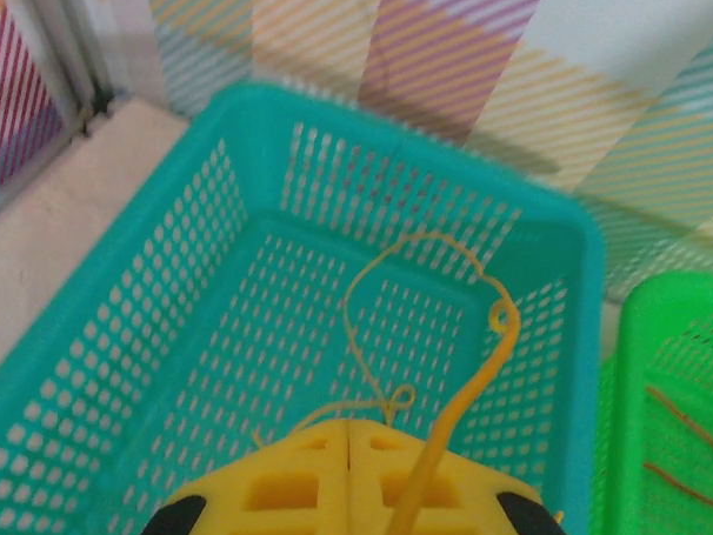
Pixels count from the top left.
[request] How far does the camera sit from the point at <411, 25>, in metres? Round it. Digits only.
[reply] 0.29
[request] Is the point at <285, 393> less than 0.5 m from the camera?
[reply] yes
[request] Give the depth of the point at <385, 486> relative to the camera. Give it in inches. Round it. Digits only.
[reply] 3
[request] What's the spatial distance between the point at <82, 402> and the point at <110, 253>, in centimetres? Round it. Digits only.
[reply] 8
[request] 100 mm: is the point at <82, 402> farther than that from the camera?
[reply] yes
